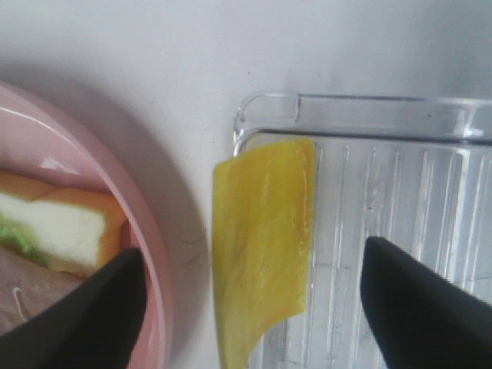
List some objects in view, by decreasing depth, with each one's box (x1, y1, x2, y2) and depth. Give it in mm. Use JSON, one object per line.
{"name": "pink bowl", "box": [0, 82, 172, 369], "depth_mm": 181}
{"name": "green lettuce", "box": [0, 214, 48, 267], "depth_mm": 176}
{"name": "ham slice", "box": [0, 247, 83, 334], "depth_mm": 170}
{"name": "white bread slice", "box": [0, 171, 126, 277], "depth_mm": 167}
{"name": "clear plastic tray", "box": [234, 93, 492, 369], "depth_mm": 159}

